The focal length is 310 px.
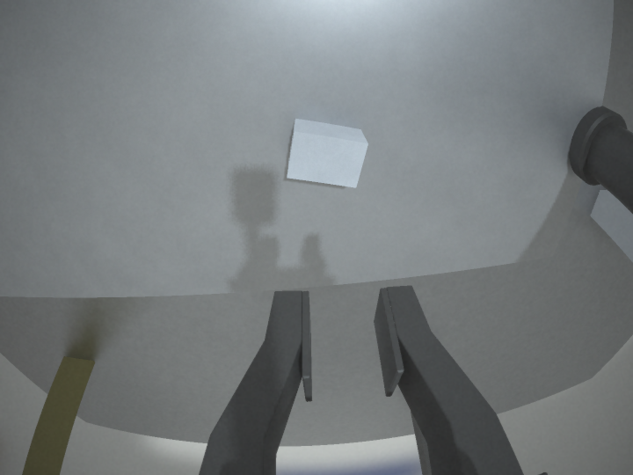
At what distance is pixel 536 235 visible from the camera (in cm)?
32.2

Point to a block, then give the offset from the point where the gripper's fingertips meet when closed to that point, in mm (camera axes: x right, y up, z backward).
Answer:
(326, 153), offset (-3, 87, -108)

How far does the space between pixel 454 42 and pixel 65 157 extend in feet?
1.211

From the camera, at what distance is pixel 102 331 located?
197.6cm

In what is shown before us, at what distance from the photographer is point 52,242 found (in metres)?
0.301

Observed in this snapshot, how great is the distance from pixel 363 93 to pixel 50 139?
302 mm

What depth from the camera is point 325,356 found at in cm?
215.6

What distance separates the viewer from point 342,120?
0.239m

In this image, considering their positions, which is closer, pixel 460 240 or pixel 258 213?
pixel 258 213

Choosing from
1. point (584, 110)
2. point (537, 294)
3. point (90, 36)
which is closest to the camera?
point (90, 36)

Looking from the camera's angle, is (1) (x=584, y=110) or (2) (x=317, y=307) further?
(2) (x=317, y=307)

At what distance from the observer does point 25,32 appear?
15.4 cm

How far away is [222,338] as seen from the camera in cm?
198.5

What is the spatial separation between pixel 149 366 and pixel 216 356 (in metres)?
0.744

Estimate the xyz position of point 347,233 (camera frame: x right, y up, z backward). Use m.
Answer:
(0.031, 0.004, -0.310)

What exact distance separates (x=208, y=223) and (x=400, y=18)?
249mm

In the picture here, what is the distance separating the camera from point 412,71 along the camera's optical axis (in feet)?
0.703

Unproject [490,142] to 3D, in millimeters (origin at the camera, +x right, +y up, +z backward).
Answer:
(160, 88, -250)
